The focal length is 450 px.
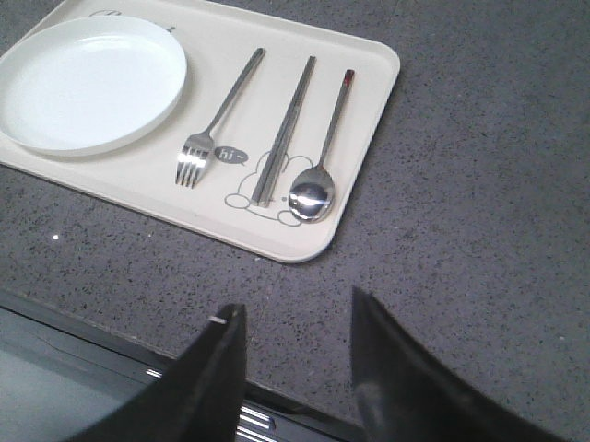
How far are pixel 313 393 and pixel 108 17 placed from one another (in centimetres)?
42.4

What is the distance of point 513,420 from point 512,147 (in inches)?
15.17

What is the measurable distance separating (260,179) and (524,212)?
21.5 cm

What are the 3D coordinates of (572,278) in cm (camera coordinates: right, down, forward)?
(20.5, 5.0, 33.4)

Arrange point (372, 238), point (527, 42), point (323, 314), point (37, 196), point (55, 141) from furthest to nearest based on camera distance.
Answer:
point (527, 42) > point (55, 141) > point (37, 196) > point (372, 238) > point (323, 314)

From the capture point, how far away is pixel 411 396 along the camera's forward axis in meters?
0.074

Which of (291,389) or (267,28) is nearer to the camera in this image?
(291,389)

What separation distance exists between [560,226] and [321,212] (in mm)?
186

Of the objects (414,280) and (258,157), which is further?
(258,157)

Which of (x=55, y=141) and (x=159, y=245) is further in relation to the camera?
(x=55, y=141)

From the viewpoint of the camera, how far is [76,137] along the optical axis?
1.349ft

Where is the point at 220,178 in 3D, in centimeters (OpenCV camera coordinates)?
(-6.1, -2.8, 38.8)

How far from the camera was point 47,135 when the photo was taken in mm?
413

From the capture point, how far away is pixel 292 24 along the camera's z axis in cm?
48.7

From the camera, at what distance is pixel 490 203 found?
0.371m

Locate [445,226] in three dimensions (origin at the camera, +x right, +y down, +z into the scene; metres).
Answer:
(0.121, 0.013, 0.359)

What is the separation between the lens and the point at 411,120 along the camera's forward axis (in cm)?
42.3

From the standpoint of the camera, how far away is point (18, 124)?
0.420 metres

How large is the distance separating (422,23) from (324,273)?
12.76 inches

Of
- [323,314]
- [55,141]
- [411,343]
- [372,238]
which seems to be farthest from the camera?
[55,141]

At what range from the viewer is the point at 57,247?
35.5 centimetres

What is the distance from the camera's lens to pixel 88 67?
46.2 centimetres

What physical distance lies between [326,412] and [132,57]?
386mm
